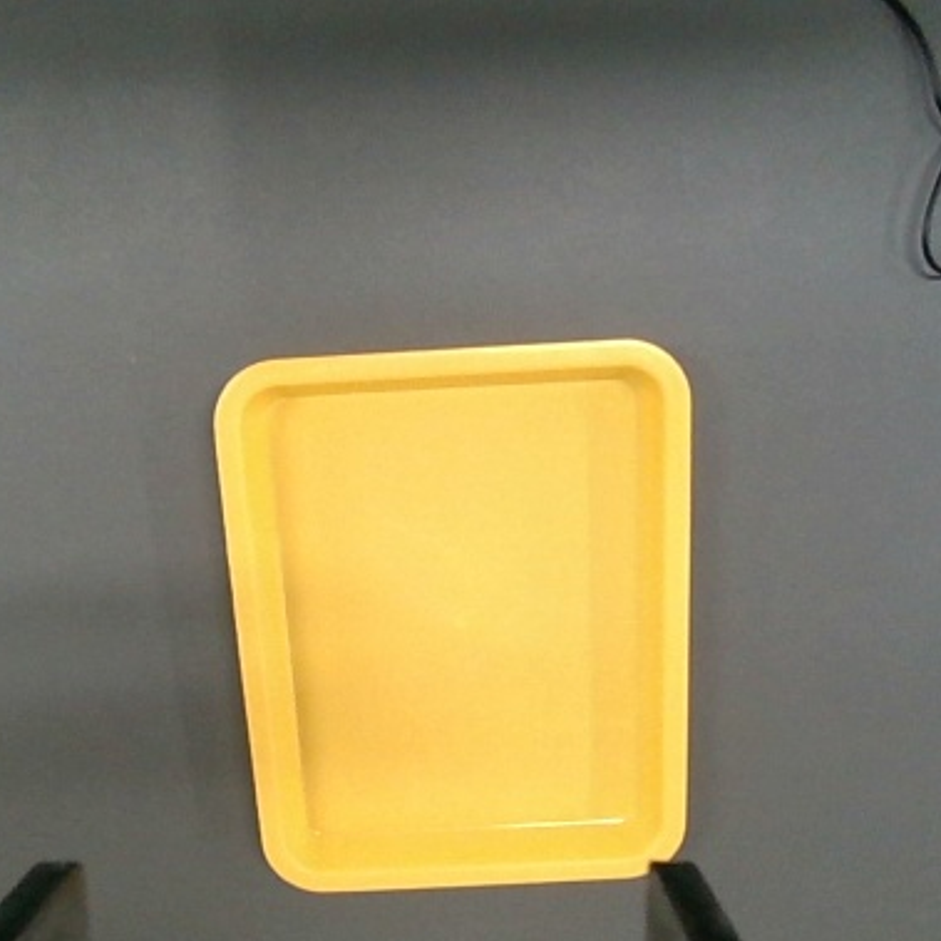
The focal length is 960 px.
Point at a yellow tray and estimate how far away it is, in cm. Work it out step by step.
Position in the image: (458, 522)
Edges: (237, 630), (686, 605)
Size in pixels = √((686 - 237)² + (630 - 605)²) = 450 px
True size ≈ 26.3 cm
Depth = focal length · true size / size in pixels = 960 · 26.3 / 450 = 56.1 cm
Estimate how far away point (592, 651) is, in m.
0.595
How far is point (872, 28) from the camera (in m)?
0.505
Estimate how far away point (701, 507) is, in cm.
57.2
